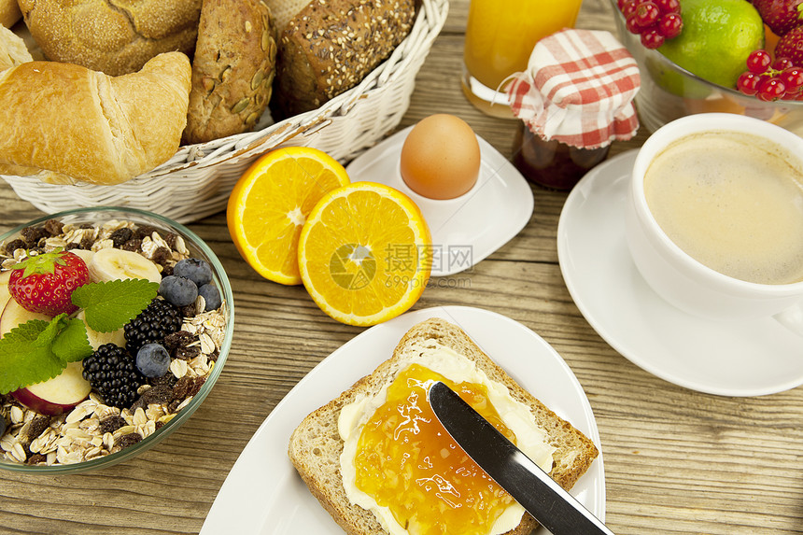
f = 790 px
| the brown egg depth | 42 cm |
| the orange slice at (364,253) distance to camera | 41 cm |
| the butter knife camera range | 34 cm |
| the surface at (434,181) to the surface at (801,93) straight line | 19 cm |
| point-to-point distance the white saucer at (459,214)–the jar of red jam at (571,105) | 9 cm |
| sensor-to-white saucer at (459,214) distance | 44 cm |
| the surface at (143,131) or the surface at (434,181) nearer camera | the surface at (143,131) |
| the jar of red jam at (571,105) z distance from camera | 41 cm |
